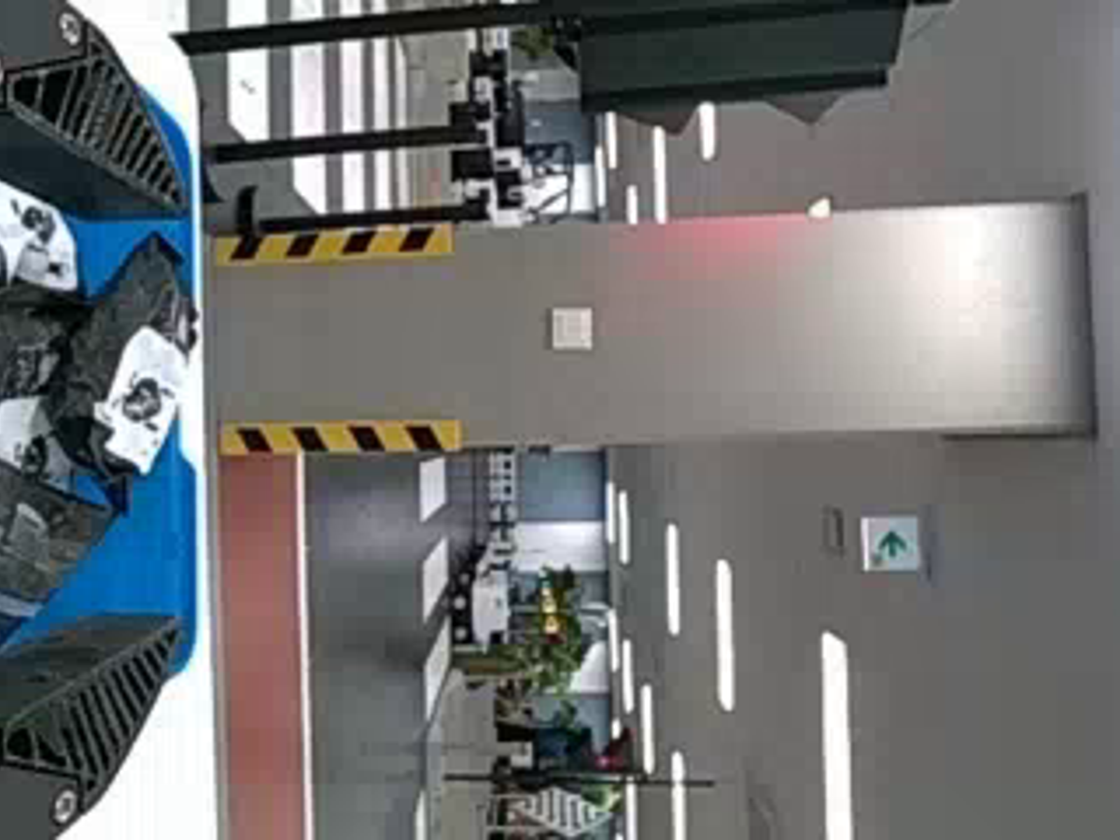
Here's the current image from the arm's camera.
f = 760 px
How big is the white label at 138,411 along its longest side? Give it in millimetres. Use a full sentence.
The actual length of the white label at 138,411 is close to 67 millimetres.
